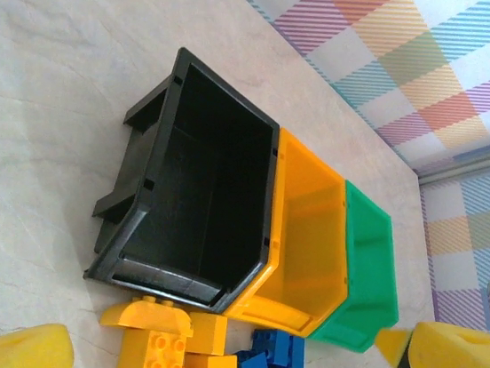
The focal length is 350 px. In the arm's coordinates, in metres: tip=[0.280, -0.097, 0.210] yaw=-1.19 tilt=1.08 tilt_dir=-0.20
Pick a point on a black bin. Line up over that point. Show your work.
Black bin: at (184, 236)
Where the gripper would land: (22, 346)
Offset right in the picture ~ 0.114 m
Offset up in the picture ~ 0.094 m
Picture right, in the arm's axes = (cos(yaw), sin(yaw)) = (cos(-1.19), sin(-1.19)) = (0.372, -0.928)
Picture up, in the arm's axes = (-sin(yaw), cos(yaw)) = (0.928, 0.372)
Move = offset right * picture right + offset up * picture up = 0.114 * (0.372, -0.928) + 0.094 * (0.928, 0.372) = (0.130, -0.071) m
Target = tip + move = (0.280, -0.097) + (0.130, -0.071) = (0.410, -0.168) m
Distance to move = sqrt(0.130**2 + (-0.071)**2) = 0.148 m
Lined up before moving (within 0.02 m)? 0.148 >= 0.02, so no
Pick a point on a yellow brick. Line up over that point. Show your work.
Yellow brick: at (209, 327)
Where the gripper would land: (22, 346)
Offset right in the picture ~ 0.129 m
Offset up in the picture ~ 0.014 m
Picture right, in the arm's axes = (cos(yaw), sin(yaw)) = (cos(-1.19), sin(-1.19)) = (0.372, -0.928)
Picture up, in the arm's axes = (-sin(yaw), cos(yaw)) = (0.928, 0.372)
Move = offset right * picture right + offset up * picture up = 0.129 * (0.372, -0.928) + 0.014 * (0.928, 0.372) = (0.061, -0.115) m
Target = tip + move = (0.280, -0.097) + (0.061, -0.115) = (0.341, -0.212) m
Distance to move = sqrt(0.061**2 + (-0.115)**2) = 0.130 m
Lined up before moving (within 0.02 m)? 0.130 >= 0.02, so no
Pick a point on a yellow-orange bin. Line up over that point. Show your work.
Yellow-orange bin: at (300, 287)
Where the gripper would land: (22, 346)
Offset right in the picture ~ 0.254 m
Offset up in the picture ~ 0.059 m
Picture right, in the arm's axes = (cos(yaw), sin(yaw)) = (cos(-1.19), sin(-1.19)) = (0.372, -0.928)
Picture up, in the arm's axes = (-sin(yaw), cos(yaw)) = (0.928, 0.372)
Move = offset right * picture right + offset up * picture up = 0.254 * (0.372, -0.928) + 0.059 * (0.928, 0.372) = (0.149, -0.214) m
Target = tip + move = (0.280, -0.097) + (0.149, -0.214) = (0.429, -0.311) m
Distance to move = sqrt(0.149**2 + (-0.214)**2) = 0.261 m
Lined up before moving (within 0.02 m)? 0.261 >= 0.02, so no
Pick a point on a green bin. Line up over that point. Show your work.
Green bin: at (369, 309)
Where the gripper would land: (22, 346)
Offset right in the picture ~ 0.374 m
Offset up in the picture ~ 0.041 m
Picture right, in the arm's axes = (cos(yaw), sin(yaw)) = (cos(-1.19), sin(-1.19)) = (0.372, -0.928)
Picture up, in the arm's axes = (-sin(yaw), cos(yaw)) = (0.928, 0.372)
Move = offset right * picture right + offset up * picture up = 0.374 * (0.372, -0.928) + 0.041 * (0.928, 0.372) = (0.177, -0.332) m
Target = tip + move = (0.280, -0.097) + (0.177, -0.332) = (0.457, -0.429) m
Distance to move = sqrt(0.177**2 + (-0.332)**2) = 0.376 m
Lined up before moving (within 0.02 m)? 0.376 >= 0.02, so no
